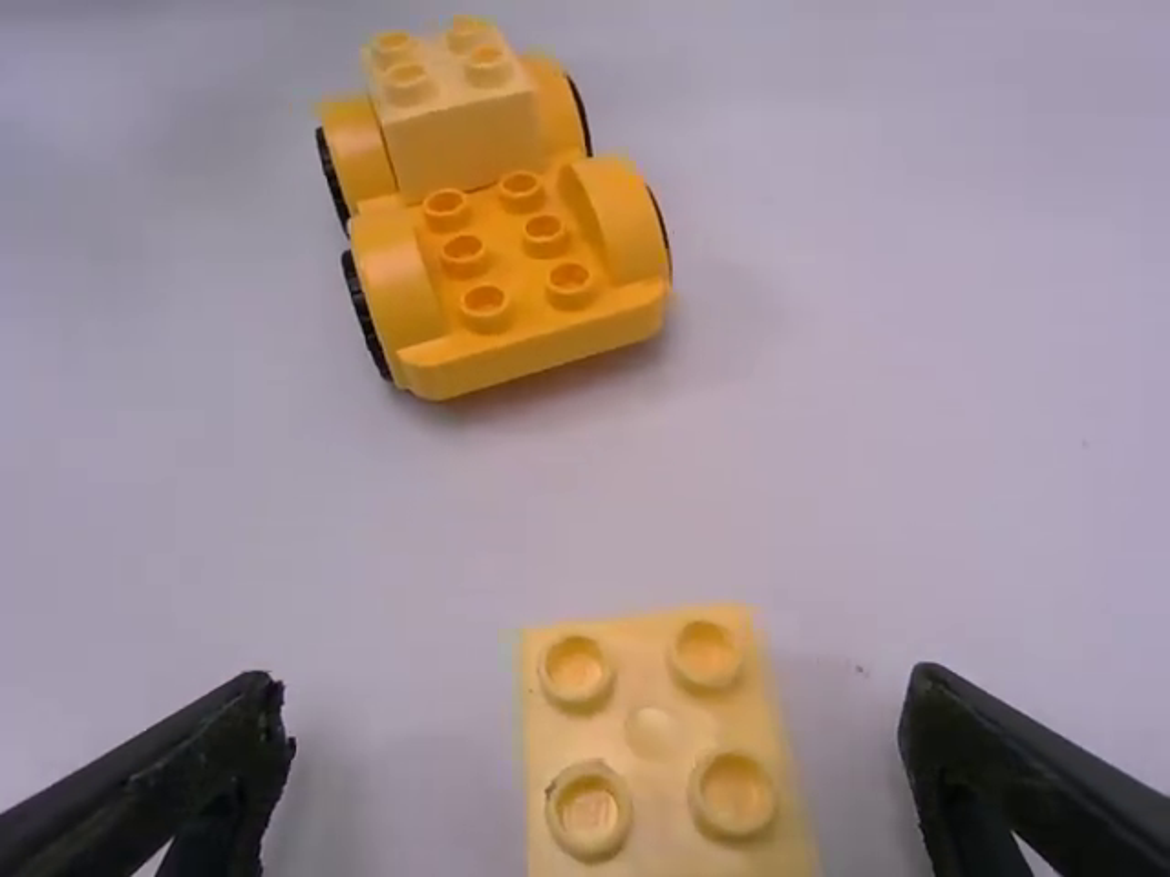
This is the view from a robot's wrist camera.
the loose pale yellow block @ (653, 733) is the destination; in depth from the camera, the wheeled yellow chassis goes closer
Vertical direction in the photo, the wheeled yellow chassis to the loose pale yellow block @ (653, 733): down.
